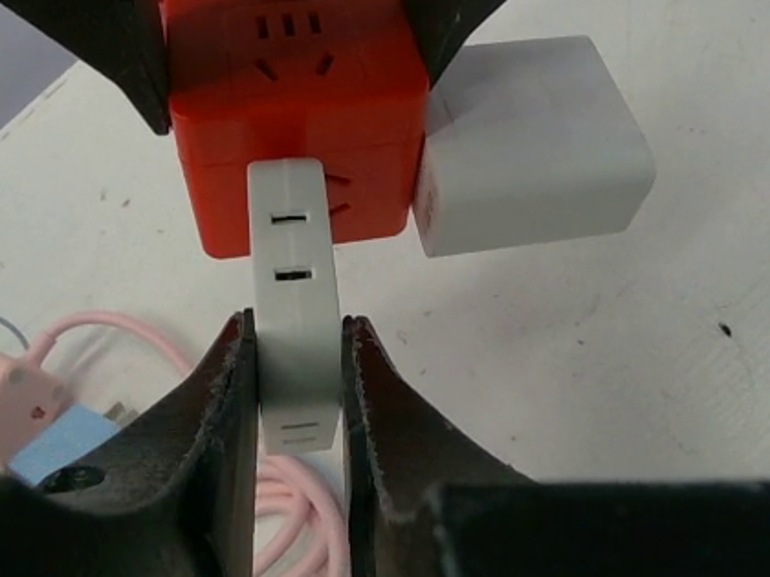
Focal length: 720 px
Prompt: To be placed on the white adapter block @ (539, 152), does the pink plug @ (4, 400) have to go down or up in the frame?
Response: up

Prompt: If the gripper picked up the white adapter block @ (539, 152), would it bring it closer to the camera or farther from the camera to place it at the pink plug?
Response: farther

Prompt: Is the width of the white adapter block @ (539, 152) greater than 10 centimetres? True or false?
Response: false

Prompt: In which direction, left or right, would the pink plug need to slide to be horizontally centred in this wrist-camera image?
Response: right

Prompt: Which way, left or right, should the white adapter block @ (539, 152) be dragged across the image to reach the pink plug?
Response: left

